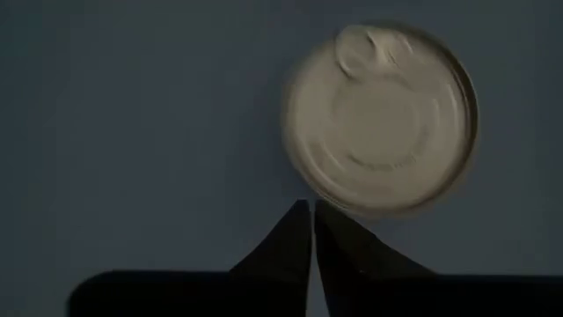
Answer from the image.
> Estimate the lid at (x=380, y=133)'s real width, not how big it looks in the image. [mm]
80 millimetres
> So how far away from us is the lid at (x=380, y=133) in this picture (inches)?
4.7 inches
